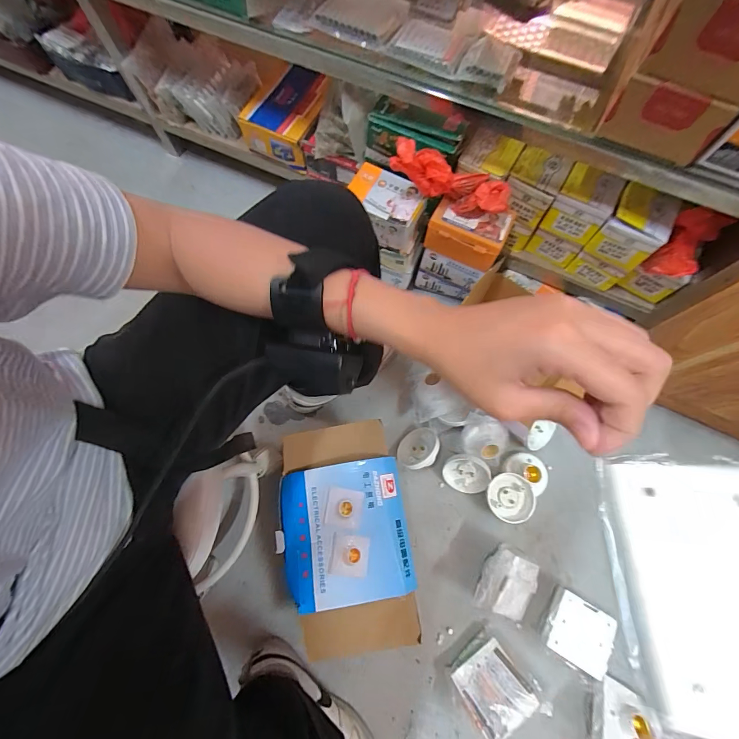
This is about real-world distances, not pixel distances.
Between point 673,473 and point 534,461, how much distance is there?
1.718 ft

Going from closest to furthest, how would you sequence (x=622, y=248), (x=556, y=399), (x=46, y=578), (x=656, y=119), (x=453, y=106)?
(x=556, y=399) < (x=46, y=578) < (x=656, y=119) < (x=453, y=106) < (x=622, y=248)

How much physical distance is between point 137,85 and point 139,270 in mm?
687

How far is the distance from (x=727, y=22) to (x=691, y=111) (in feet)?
0.221

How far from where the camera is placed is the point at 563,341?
145 mm

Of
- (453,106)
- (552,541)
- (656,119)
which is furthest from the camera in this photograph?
(552,541)

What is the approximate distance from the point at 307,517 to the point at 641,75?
0.663 metres

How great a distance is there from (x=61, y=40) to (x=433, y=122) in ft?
2.367

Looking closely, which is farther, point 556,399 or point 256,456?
point 256,456

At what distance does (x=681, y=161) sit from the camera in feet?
1.353

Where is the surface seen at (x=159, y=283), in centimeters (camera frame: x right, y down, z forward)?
(-14.9, -6.1, 24.5)

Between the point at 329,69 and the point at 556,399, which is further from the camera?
the point at 329,69

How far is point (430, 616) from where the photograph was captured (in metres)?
0.560

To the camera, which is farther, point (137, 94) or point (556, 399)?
point (137, 94)

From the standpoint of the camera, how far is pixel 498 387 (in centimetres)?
17.1

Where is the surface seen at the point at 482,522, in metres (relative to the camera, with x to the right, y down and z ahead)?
(0.196, 0.266, 0.599)

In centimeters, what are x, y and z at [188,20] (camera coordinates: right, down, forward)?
(-26.6, -51.2, 50.6)

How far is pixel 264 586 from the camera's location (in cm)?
56.8

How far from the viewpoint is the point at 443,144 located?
51.5cm

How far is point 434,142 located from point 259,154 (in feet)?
1.237

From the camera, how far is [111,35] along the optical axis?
57.7cm

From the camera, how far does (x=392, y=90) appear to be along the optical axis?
1.572ft

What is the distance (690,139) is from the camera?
38.8cm
